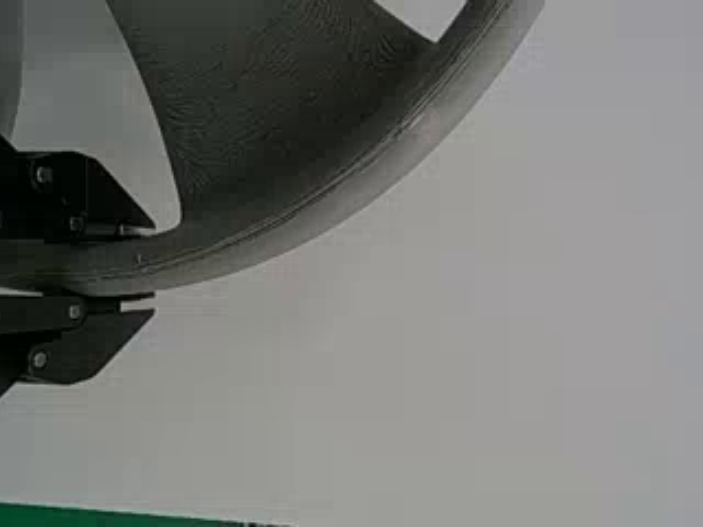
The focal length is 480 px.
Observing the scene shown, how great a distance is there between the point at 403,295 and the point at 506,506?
12.7 centimetres

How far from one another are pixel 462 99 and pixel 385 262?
150mm

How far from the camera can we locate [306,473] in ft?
0.851

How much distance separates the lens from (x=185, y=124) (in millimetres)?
140

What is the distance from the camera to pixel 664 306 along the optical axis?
24.6cm

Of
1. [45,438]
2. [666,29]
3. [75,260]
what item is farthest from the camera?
[45,438]

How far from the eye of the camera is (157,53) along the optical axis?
13.8 cm

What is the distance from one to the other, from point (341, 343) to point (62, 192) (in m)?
0.165

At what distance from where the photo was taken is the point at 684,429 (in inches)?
9.77

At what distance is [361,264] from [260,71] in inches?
5.33

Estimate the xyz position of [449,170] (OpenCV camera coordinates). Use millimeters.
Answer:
(51, -49, 249)

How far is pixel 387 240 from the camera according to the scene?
25.2 centimetres

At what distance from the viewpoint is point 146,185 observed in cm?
25.6

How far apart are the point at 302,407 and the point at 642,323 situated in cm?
18.5

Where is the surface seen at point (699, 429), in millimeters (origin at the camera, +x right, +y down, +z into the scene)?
(183, 87, 248)

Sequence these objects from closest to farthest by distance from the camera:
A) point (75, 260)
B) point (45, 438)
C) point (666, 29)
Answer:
point (75, 260) < point (666, 29) < point (45, 438)

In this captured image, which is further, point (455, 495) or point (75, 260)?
point (455, 495)

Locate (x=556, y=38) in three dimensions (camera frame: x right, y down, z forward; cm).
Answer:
(10.5, -11.5, 24.3)

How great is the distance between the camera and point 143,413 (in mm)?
263

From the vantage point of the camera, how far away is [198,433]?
26.2cm

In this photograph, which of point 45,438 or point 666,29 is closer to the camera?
point 666,29

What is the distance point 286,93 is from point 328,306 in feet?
0.464
